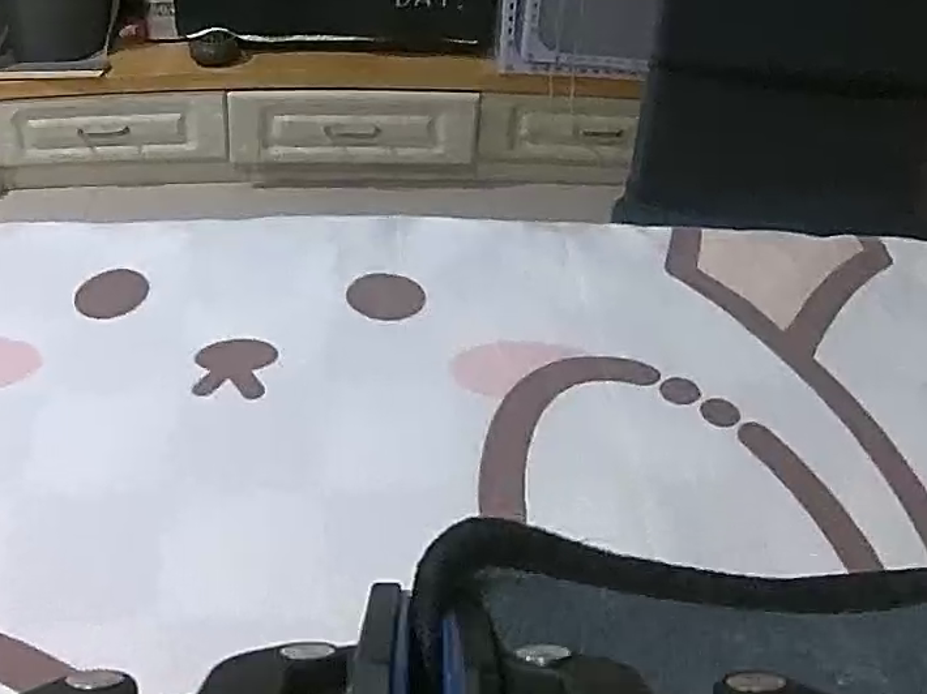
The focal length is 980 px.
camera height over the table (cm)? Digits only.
17.2
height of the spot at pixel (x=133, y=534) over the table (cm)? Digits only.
0.0
